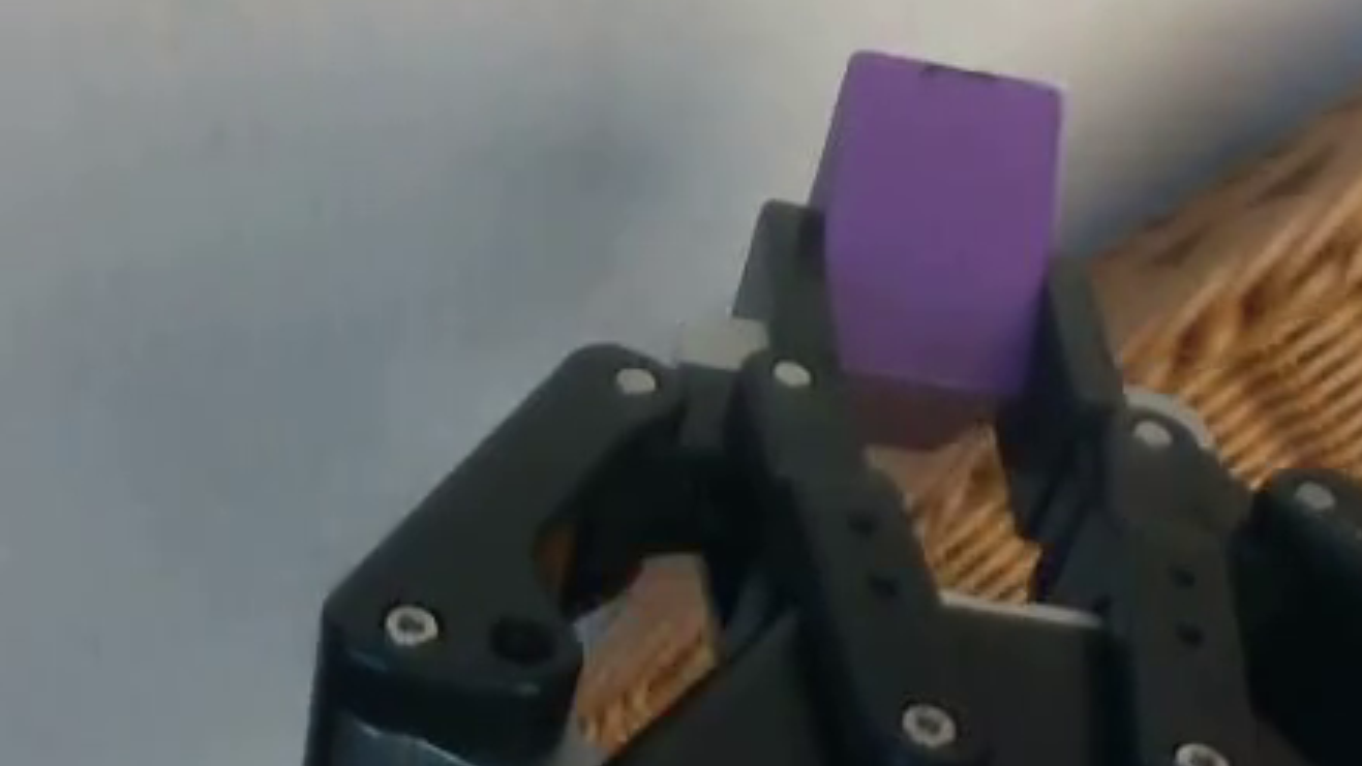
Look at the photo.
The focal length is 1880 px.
Next: overall length of the purple block. Give it in cm. Just the number. Answer: 4.0
The purple block: how wide? Give it in cm. Just the number. Answer: 2.6
camera to the purple block distance pls
Give it in cm. Just the number. Answer: 22.1
